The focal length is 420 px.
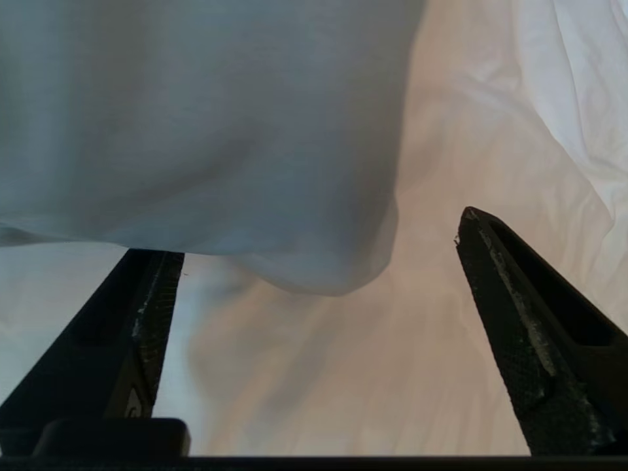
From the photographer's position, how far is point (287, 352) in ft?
0.540

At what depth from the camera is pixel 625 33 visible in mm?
403

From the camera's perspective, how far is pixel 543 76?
302 mm

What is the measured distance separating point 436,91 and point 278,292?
0.139 m

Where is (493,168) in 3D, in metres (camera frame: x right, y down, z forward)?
(0.108, -0.040, 0.259)

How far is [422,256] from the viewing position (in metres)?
0.216

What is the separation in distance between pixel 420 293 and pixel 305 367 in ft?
0.253

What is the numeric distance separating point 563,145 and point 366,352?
239mm

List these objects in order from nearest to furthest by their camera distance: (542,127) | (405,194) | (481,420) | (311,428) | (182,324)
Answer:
(182,324) < (311,428) < (405,194) < (481,420) < (542,127)

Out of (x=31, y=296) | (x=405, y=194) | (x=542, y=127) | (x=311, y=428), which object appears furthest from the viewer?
(x=542, y=127)

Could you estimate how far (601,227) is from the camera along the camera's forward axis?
0.369m

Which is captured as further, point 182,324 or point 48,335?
point 182,324

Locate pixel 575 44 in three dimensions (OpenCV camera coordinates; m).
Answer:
(0.204, -0.149, 0.337)

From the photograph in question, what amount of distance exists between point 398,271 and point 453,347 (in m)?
0.064

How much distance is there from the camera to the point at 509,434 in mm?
279

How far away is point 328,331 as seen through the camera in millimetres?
177

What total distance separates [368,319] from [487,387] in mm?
119

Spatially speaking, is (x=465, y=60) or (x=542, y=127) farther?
(x=542, y=127)

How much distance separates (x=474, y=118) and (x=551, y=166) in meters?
0.100

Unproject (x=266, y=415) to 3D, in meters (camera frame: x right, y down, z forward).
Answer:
(-0.018, 0.068, 0.158)

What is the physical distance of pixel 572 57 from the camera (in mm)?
331

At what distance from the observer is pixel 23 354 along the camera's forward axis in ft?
0.370
